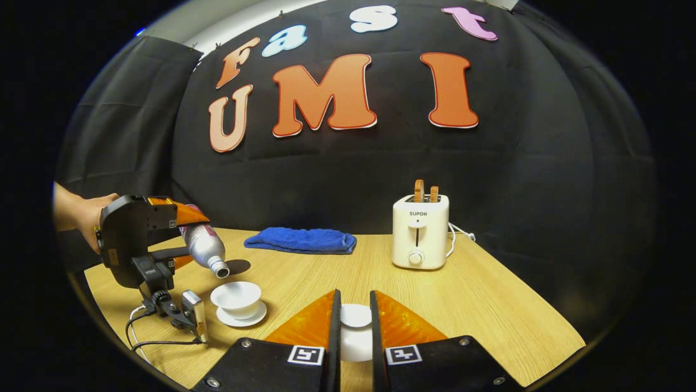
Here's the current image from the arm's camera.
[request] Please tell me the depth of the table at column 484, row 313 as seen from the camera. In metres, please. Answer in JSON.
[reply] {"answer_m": 0.202}
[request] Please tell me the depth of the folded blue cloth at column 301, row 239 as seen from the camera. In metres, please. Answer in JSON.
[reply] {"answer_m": 0.603}
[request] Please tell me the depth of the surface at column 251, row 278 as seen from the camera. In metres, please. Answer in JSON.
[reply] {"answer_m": 0.385}
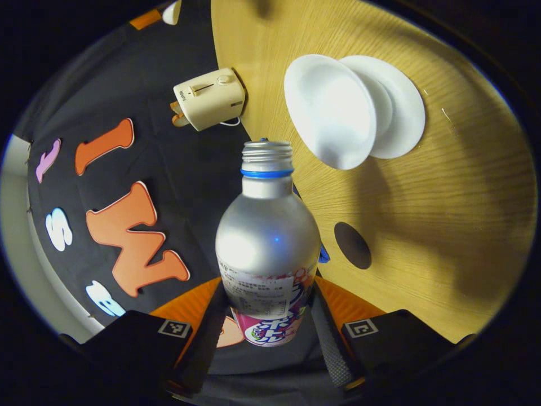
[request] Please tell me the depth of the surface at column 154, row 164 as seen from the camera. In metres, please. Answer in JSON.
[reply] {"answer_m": 0.483}
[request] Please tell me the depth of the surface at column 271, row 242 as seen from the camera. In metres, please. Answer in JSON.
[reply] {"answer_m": 0.083}
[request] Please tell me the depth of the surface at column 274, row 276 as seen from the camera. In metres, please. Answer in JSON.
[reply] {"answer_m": 0.084}
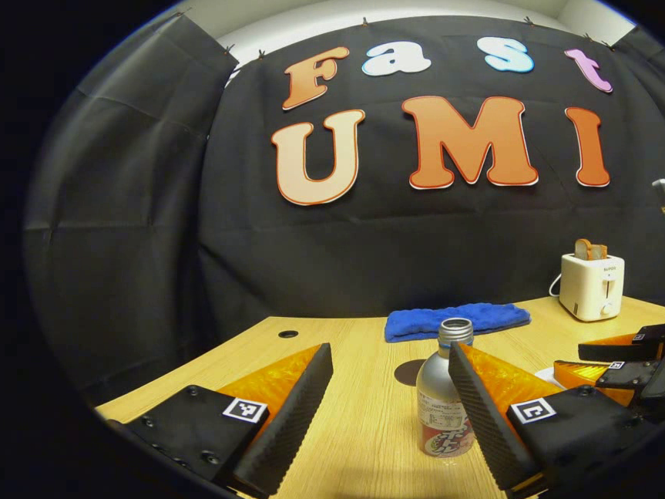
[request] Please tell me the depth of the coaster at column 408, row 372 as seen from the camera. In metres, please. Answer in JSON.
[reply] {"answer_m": 0.377}
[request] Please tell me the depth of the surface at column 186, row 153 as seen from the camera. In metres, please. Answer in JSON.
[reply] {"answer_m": 0.745}
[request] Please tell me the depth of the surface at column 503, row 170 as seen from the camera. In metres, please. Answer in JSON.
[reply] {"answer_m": 0.506}
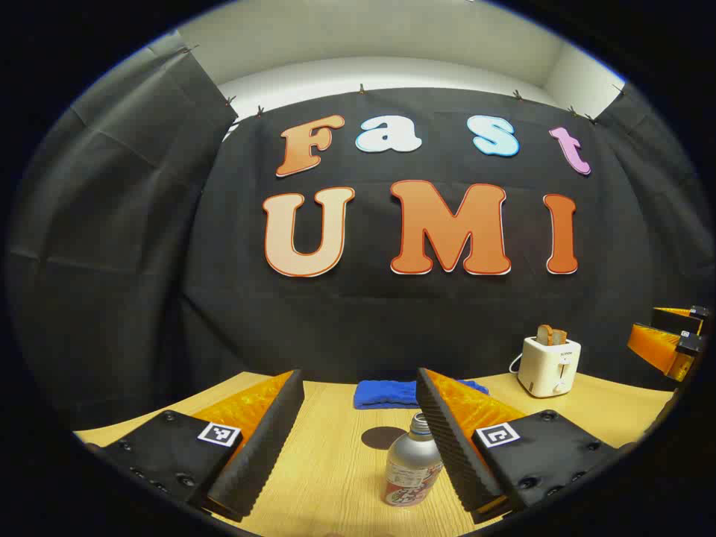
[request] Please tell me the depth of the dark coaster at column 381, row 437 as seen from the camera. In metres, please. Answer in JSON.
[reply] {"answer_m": 0.366}
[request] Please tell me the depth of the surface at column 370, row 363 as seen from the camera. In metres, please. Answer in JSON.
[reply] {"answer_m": 0.640}
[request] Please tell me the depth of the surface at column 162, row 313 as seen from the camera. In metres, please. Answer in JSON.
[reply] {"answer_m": 0.604}
